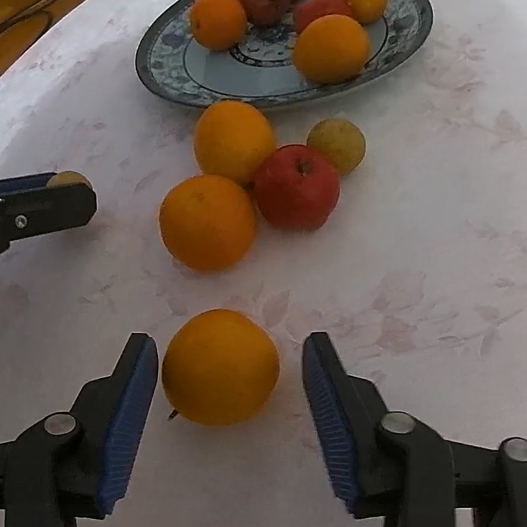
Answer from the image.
> Please work out how wide the red apple near <296, 185> is.
Options: 56mm | 30mm
30mm
> Judging from the image, how far is the small yellow fruit near <334, 139> from the blue patterned plate near <179, 71>?
Options: 429mm | 121mm | 185mm | 281mm
121mm
